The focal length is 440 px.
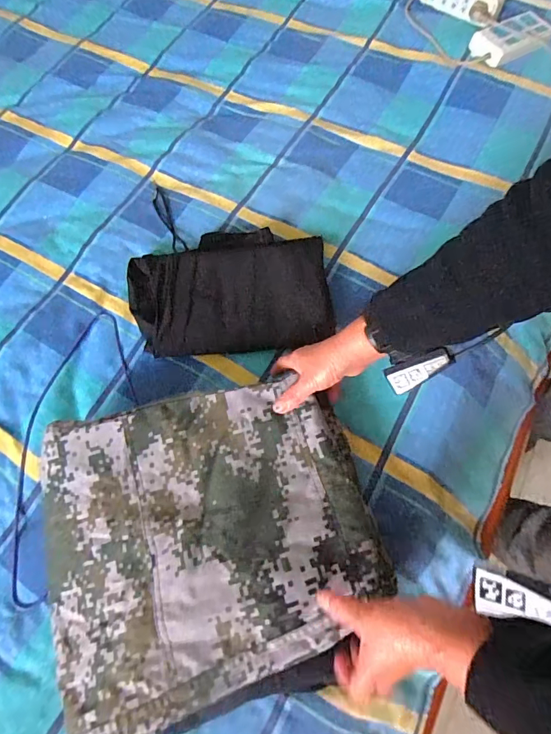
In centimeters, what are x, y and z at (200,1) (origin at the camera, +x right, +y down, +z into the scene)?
(-16.8, -82.2, 89.1)

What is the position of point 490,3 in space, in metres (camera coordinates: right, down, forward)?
(0.425, -0.720, 0.821)

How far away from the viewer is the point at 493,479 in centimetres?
63.9

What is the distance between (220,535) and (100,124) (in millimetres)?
773

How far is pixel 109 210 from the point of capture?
72.9cm

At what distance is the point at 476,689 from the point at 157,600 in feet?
0.928

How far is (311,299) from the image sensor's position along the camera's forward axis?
2.187 ft

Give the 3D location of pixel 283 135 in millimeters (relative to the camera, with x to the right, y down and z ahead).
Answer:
(14, -434, 778)

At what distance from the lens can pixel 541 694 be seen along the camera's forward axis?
0.342 metres

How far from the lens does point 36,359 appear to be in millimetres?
635

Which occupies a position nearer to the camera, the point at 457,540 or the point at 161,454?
the point at 161,454

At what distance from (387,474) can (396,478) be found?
0.040ft

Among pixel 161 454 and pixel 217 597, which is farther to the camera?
pixel 161 454

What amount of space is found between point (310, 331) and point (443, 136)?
1.492 ft

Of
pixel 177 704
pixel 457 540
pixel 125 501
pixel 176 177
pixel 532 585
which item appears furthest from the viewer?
pixel 176 177

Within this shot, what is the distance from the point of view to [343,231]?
703 mm

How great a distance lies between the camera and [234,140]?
77.6cm

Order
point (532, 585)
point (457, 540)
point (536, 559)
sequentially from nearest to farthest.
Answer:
point (532, 585)
point (457, 540)
point (536, 559)

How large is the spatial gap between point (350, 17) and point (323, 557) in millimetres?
1046

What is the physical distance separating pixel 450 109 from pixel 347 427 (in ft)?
2.073

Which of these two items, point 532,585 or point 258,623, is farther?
point 258,623

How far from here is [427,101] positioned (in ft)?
2.629

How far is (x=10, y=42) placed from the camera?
856mm
